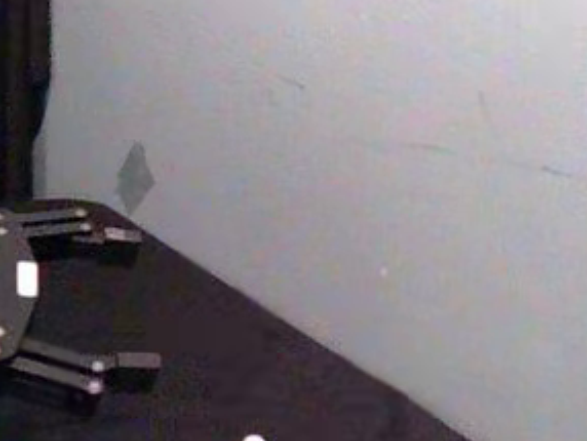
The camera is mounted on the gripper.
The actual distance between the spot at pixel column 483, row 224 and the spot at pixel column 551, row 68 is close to 100 millimeters.
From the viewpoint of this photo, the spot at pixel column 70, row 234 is 370 millimeters away.
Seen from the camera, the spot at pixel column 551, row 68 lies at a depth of 465 millimeters.
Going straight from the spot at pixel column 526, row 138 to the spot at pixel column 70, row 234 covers 266 millimeters.
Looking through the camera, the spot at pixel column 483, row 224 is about 508 millimeters away.
